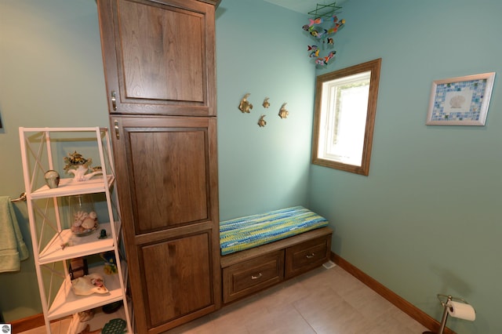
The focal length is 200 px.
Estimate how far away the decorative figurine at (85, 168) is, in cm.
128.9
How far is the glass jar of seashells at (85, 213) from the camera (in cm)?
138.2
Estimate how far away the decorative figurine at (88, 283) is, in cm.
134.2
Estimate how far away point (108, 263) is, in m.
1.533
